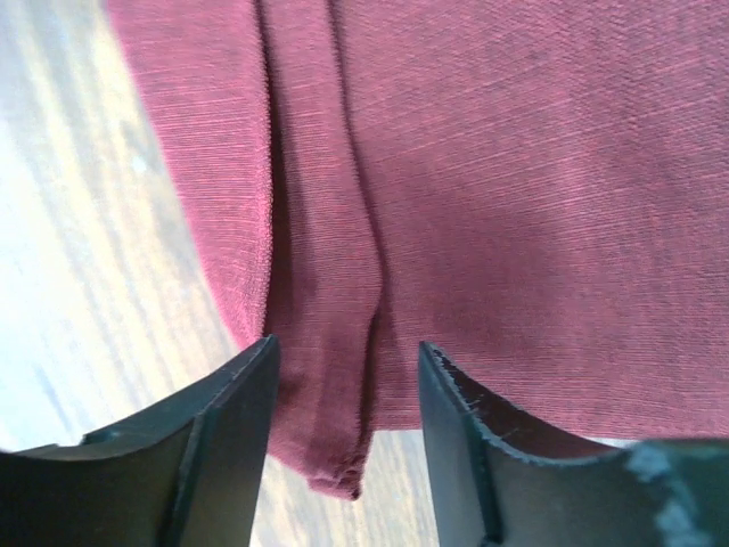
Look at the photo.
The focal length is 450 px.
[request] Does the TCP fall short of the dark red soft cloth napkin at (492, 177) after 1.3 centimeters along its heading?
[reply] yes
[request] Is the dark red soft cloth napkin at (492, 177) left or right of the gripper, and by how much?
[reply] right 4 centimeters
